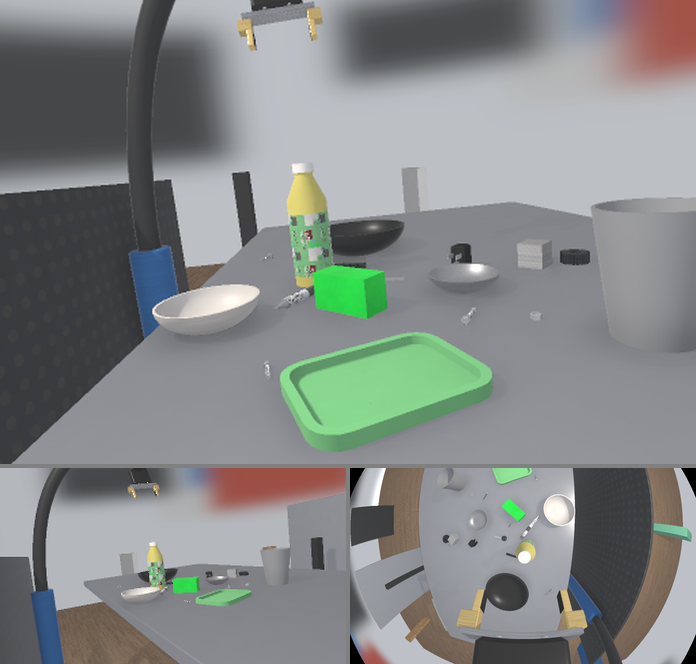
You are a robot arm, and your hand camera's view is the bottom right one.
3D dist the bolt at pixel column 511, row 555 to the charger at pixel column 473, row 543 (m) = 0.155
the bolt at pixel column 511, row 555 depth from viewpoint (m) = 0.439
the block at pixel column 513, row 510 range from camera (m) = 0.359
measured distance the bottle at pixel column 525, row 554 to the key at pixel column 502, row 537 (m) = 0.198
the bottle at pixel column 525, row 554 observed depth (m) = 0.271
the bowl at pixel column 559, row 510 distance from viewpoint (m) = 0.383
